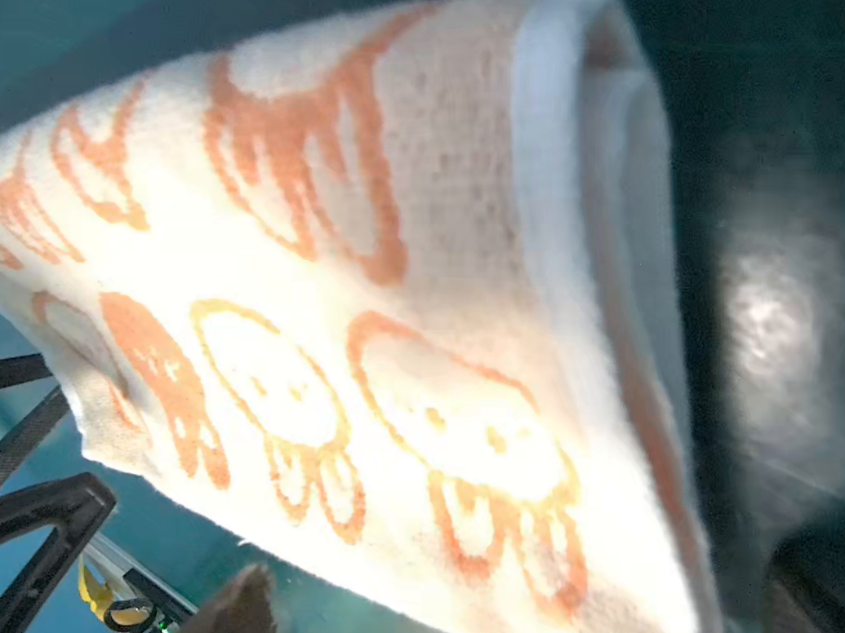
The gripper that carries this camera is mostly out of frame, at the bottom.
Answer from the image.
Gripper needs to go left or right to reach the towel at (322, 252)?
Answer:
left
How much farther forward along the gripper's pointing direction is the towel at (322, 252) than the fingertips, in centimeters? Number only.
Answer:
1.4
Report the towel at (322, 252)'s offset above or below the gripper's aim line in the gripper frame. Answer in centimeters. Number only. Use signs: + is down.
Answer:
-5.5
